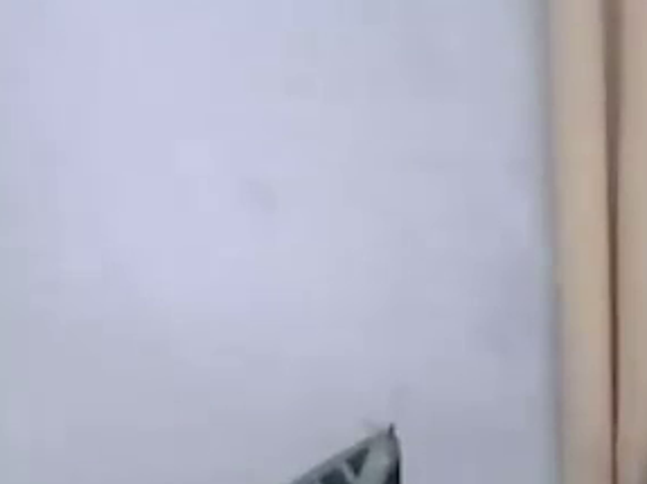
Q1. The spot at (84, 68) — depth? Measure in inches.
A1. It's about 5.6 in away.

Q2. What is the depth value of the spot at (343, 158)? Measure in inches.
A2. Somewhere near 5.4 in.

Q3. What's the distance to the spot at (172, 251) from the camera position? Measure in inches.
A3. Roughly 5.7 in from the viewpoint.

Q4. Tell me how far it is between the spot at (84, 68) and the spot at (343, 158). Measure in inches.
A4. roughly 1.4 in

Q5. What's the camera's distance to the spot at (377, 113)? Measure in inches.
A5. I'd estimate 5.3 in.

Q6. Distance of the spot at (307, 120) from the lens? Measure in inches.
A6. Its depth is about 5.4 in.

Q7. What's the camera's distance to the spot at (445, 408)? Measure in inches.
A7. It's 5.5 in away.

